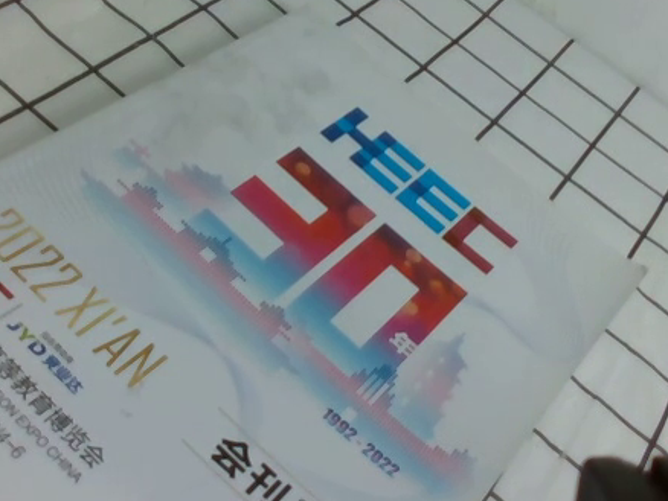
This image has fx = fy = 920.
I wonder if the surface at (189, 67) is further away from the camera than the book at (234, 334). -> Yes
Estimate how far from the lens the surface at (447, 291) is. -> 402 mm
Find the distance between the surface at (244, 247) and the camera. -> 369 mm
